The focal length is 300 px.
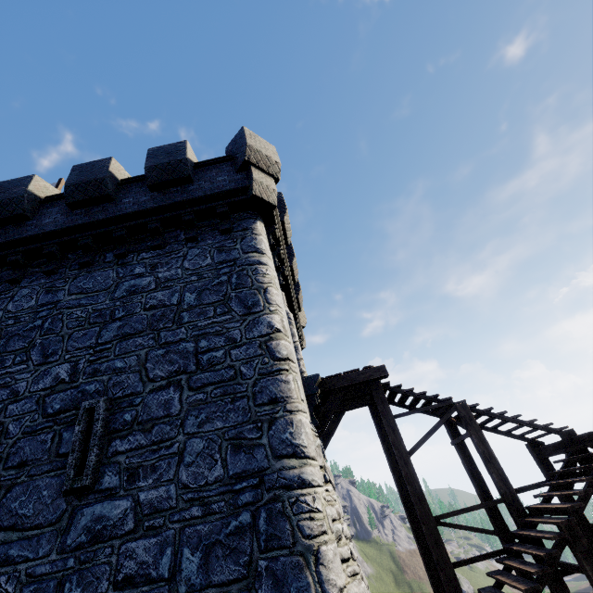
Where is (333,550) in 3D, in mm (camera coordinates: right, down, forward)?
(545, 3786, 4414)

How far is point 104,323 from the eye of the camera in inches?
279

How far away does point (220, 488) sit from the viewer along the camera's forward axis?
483 cm

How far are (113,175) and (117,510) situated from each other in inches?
363

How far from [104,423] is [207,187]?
6.74m

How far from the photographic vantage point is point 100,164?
959 cm

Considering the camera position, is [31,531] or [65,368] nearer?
[31,531]

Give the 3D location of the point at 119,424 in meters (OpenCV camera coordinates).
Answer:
(-3.35, 2.44, 5.63)

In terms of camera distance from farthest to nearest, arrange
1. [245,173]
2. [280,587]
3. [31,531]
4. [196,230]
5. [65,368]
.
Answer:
[245,173] > [196,230] > [65,368] > [31,531] > [280,587]

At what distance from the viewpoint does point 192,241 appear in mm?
8375

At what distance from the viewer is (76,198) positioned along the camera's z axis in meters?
8.97

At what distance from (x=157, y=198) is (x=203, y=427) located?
22.7 feet

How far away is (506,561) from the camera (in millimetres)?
6816

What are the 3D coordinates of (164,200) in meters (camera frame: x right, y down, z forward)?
(-3.97, -2.88, 8.91)

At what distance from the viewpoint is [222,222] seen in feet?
28.1

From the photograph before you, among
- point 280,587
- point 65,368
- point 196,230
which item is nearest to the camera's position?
point 280,587

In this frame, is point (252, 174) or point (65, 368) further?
point (252, 174)

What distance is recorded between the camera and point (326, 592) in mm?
4031

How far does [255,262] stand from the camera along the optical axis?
767 centimetres

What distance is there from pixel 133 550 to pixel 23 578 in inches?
66.0

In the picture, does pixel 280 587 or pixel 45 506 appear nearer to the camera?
pixel 280 587

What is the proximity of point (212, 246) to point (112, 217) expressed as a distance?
3.20 m

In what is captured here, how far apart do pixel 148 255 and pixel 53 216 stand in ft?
12.0
